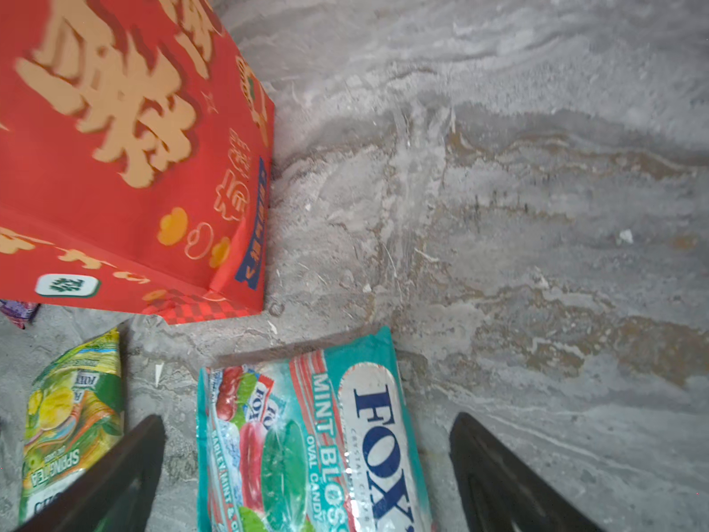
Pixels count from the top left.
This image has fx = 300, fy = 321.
viewer distance to the surface at (83,455): 21.4 centimeters
range delta the surface at (332,53) minus the surface at (251,424): 11.3 centimeters
camera depth of the surface at (437,481): 17.8 centimeters
farther from viewpoint the surface at (39,277) vs the surface at (479,425): the surface at (39,277)
